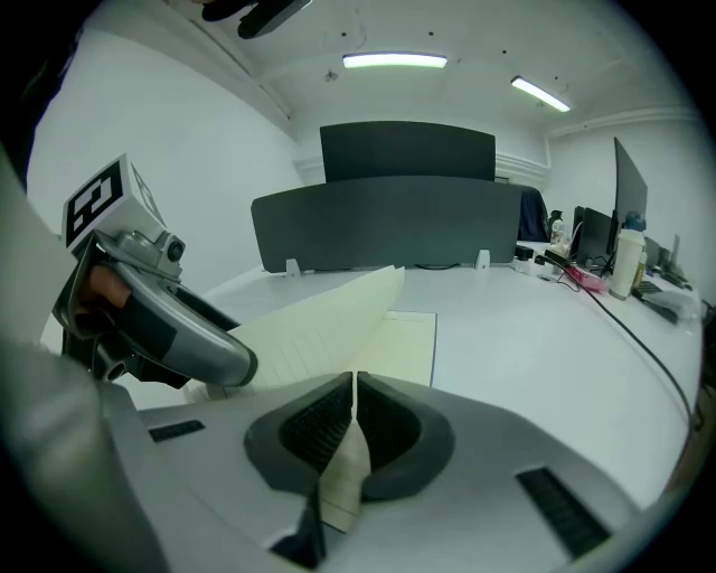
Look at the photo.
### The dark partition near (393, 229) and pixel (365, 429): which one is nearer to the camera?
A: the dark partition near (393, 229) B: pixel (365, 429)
B

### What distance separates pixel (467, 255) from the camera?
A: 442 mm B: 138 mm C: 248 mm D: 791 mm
A

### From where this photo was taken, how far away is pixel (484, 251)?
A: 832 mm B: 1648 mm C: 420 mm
C

